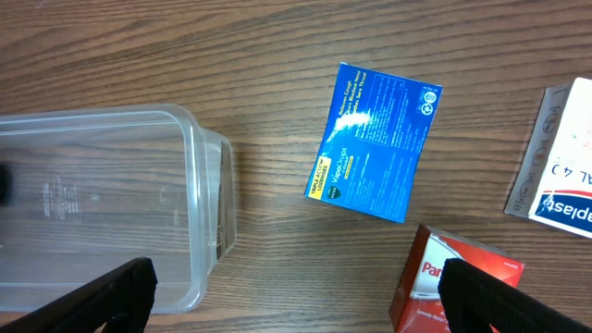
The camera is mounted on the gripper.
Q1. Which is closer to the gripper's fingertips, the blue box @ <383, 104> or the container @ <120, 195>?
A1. the blue box

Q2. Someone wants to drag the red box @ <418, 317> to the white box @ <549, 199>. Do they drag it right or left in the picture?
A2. right

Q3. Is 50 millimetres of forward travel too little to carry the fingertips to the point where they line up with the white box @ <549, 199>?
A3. yep

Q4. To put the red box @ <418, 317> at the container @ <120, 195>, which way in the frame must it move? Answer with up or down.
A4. up

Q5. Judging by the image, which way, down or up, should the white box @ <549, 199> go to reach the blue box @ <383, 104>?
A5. up

